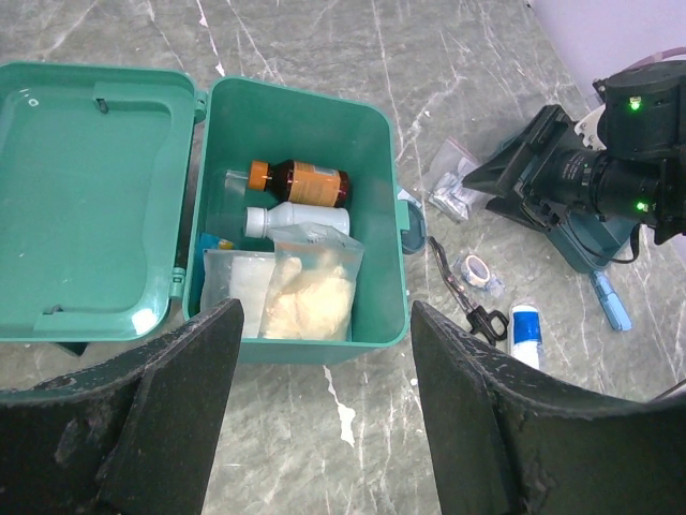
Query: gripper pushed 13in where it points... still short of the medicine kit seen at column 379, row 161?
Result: No.
